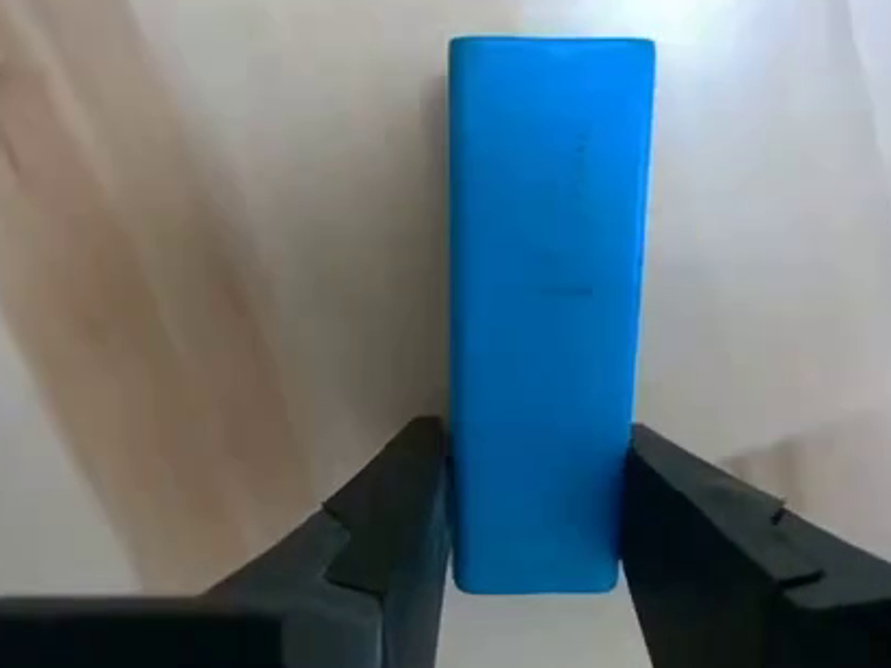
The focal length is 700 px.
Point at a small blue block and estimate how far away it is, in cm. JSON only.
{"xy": [548, 96], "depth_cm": 8.3}
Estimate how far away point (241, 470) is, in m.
0.115
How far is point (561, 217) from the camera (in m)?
0.086
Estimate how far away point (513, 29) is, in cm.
9.8
